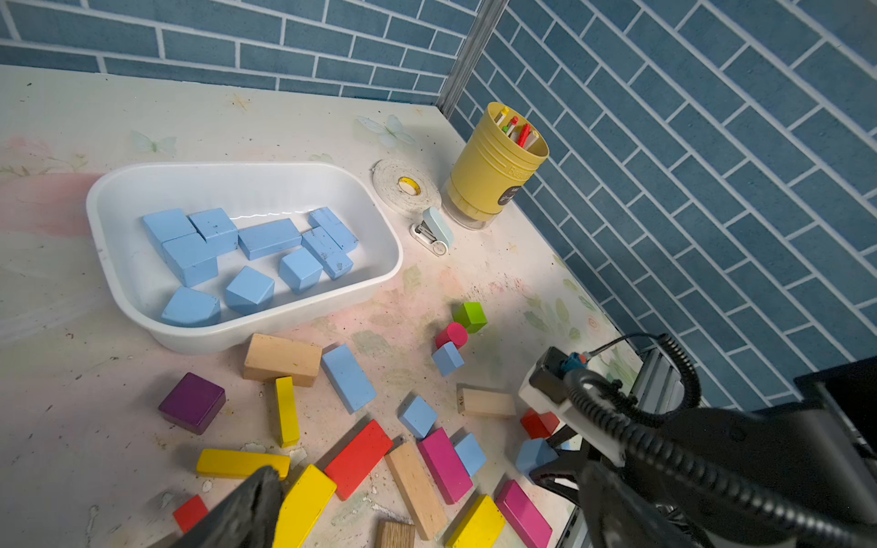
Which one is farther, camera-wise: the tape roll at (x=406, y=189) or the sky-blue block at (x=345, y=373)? the tape roll
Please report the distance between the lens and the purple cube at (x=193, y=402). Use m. about 0.23 m
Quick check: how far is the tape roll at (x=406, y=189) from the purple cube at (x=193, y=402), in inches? about 16 in
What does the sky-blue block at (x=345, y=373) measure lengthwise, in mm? about 60 mm
